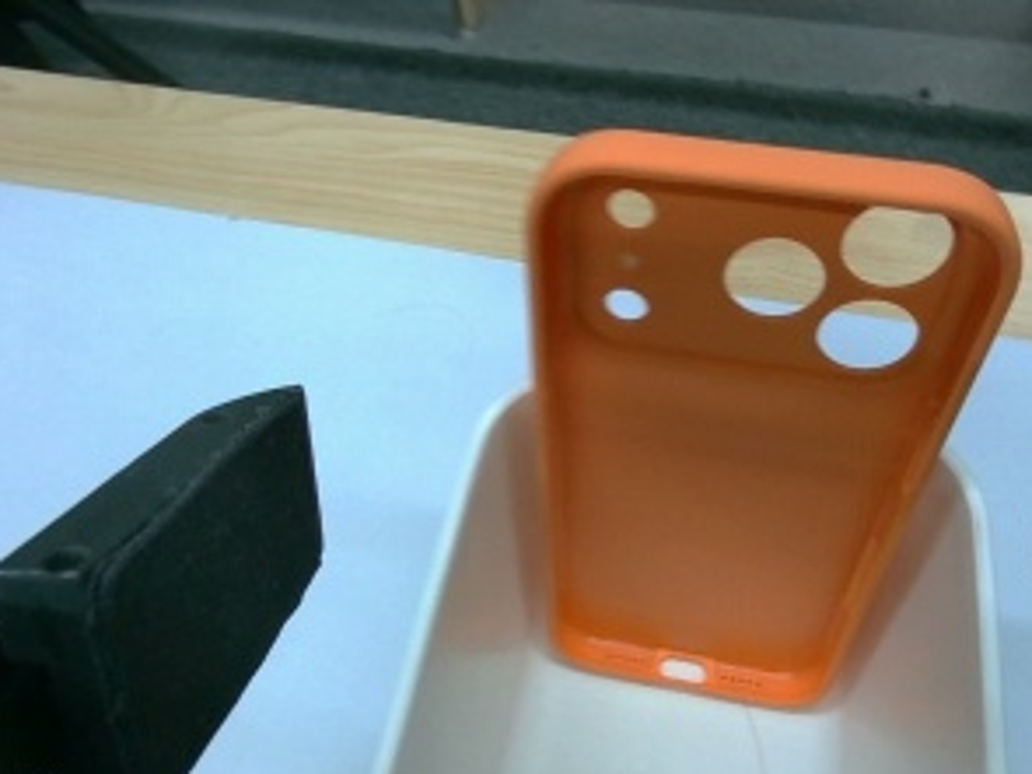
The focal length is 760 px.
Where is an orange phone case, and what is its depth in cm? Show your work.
Location: (739, 453)
Edge pixels: (539, 399), (939, 444)
Size in pixels = √((939 − 539)² + (444 − 399)²) = 403 px
Actual size ≈ 7.3 cm
Distance from the camera = focal length × actual size ÷ size in pixels = 760 × 7.3 ÷ 403 = 13.8 cm
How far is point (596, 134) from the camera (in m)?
0.115
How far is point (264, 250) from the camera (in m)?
0.307
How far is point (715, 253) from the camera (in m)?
0.126
